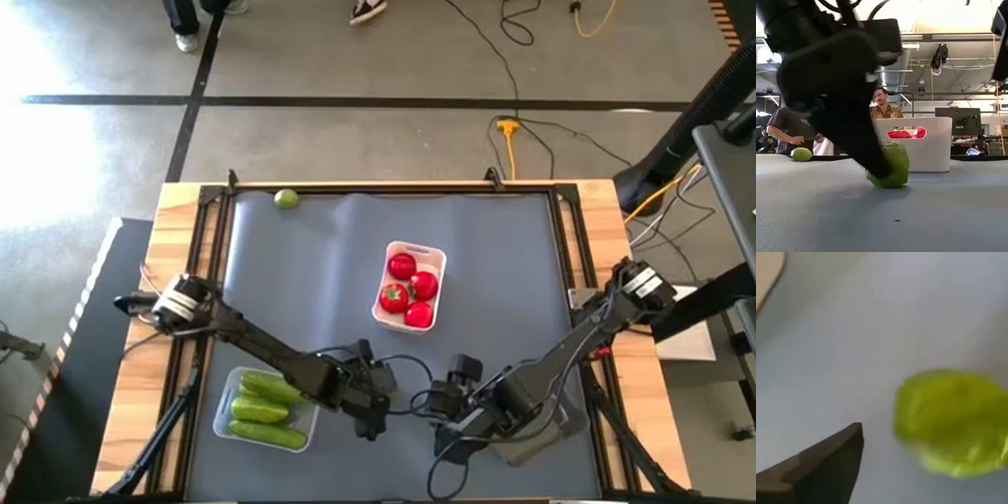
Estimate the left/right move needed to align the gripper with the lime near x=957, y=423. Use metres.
right: 0.004 metres
